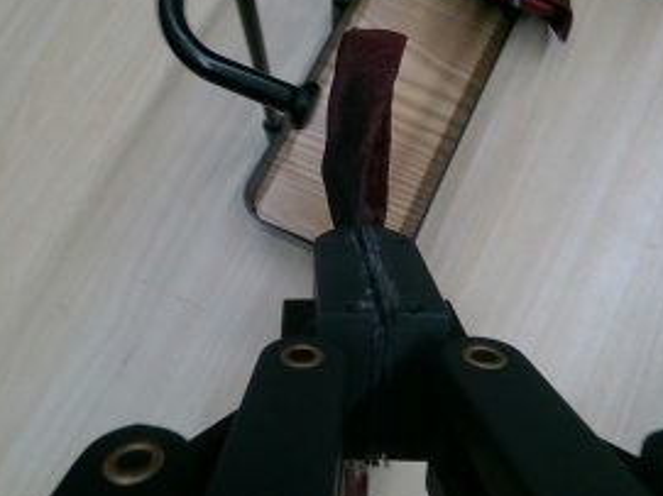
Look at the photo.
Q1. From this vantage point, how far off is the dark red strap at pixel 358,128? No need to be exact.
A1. 132 mm

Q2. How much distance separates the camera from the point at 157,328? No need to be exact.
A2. 310 mm

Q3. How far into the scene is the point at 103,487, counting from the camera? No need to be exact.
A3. 53 mm

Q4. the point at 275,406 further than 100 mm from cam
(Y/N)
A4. N

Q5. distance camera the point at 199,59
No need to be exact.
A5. 139 mm

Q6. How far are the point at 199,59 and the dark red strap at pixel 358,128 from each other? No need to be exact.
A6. 47 mm

